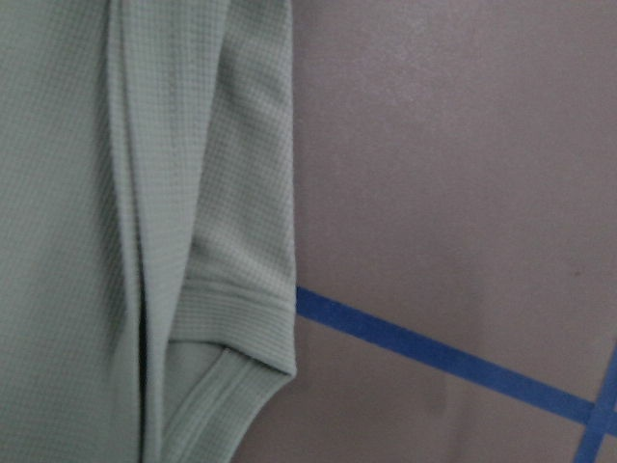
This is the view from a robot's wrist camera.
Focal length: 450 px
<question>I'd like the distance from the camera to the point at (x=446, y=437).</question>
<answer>0.173 m</answer>
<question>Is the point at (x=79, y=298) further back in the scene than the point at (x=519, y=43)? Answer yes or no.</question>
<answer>no</answer>
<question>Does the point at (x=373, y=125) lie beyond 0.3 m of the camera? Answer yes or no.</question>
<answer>no</answer>
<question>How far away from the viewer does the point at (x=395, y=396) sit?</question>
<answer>0.169 m</answer>
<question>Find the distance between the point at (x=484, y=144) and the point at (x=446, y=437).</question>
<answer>0.116 m</answer>
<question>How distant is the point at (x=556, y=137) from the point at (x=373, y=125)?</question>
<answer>0.079 m</answer>
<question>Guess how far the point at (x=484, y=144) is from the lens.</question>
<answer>0.177 m</answer>
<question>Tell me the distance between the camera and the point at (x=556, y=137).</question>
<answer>0.183 m</answer>
